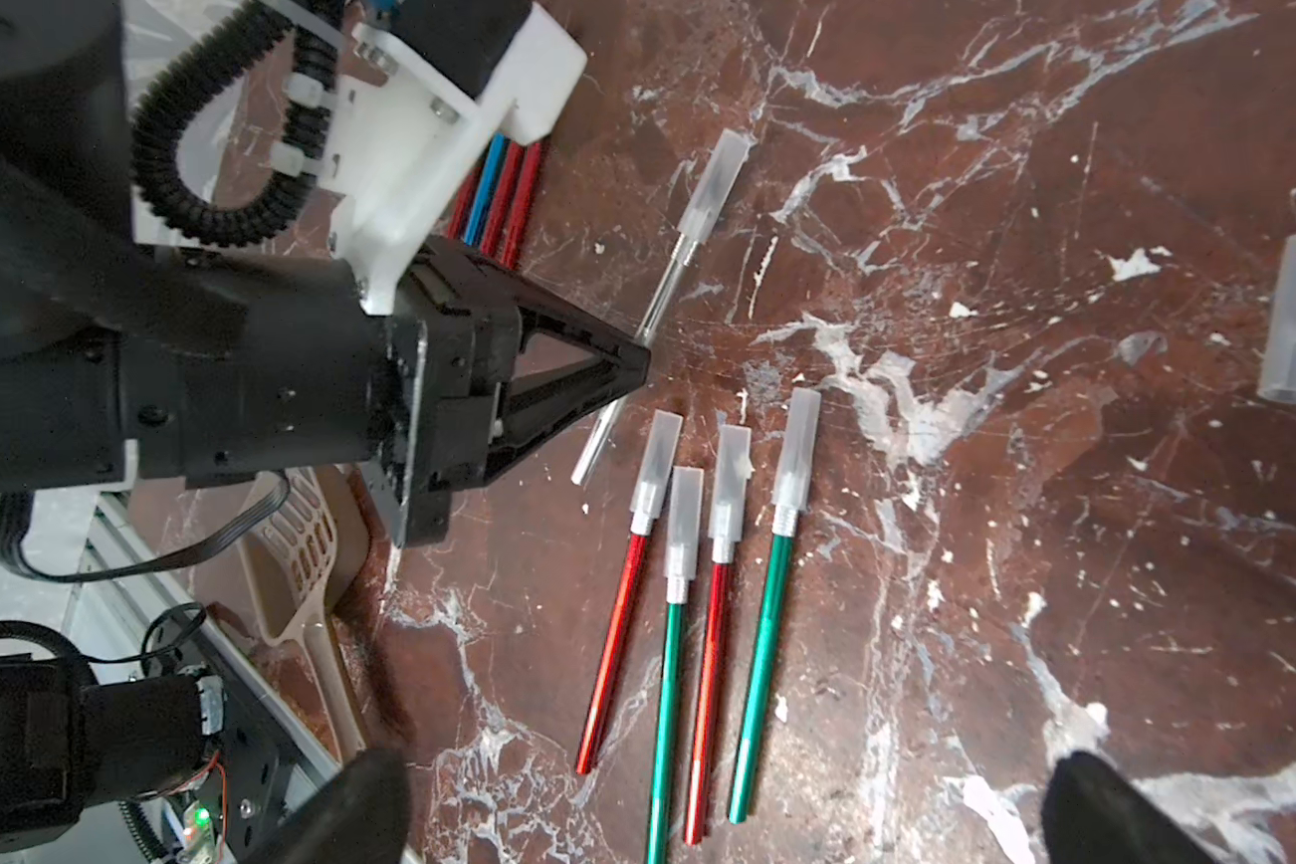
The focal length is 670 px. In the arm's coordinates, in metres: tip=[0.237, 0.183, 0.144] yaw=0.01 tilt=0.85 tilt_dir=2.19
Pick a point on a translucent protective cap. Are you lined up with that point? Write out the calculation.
Translucent protective cap: at (666, 425)
Where the gripper would land if lowered straight down: (966, 652)
Error right in the picture ≈ -0.111 m
Error up in the picture ≈ 0.074 m
Picture right, in the arm's axes = (cos(yaw), sin(yaw)) = (cos(0.01), sin(0.01)) = (1.000, 0.010)
Picture up, in the arm's axes = (-sin(yaw), cos(yaw)) = (-0.010, 1.000)
Move = error right × picture right + error up × picture up = -0.111 × (1.000, 0.010) + 0.074 × (-0.010, 1.000) = (-0.112, 0.073) m
New position = tip + move = (0.237, 0.183) + (-0.112, 0.073) = (0.125, 0.256) m
Distance to move = √((-0.112)² + 0.073²) = 0.134 m
Lined up (within 0.02 m)? 0.134 ≥ 0.02, so no
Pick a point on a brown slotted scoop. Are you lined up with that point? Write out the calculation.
Brown slotted scoop: at (308, 549)
Where the gripper would land if lowered straight down: (966, 652)
Error right in the picture ≈ -0.388 m
Error up in the picture ≈ 0.026 m
Picture right, in the arm's axes = (cos(yaw), sin(yaw)) = (cos(0.01), sin(0.01)) = (1.000, 0.010)
Picture up, in the arm's axes = (-sin(yaw), cos(yaw)) = (-0.010, 1.000)
Move = error right × picture right + error up × picture up = -0.388 × (1.000, 0.010) + 0.026 × (-0.010, 1.000) = (-0.388, 0.022) m
New position = tip + move = (0.237, 0.183) + (-0.388, 0.022) = (-0.151, 0.205) m
Distance to move = √((-0.388)² + 0.022²) = 0.389 m
Lined up (within 0.02 m)? 0.389 ≥ 0.02, so no
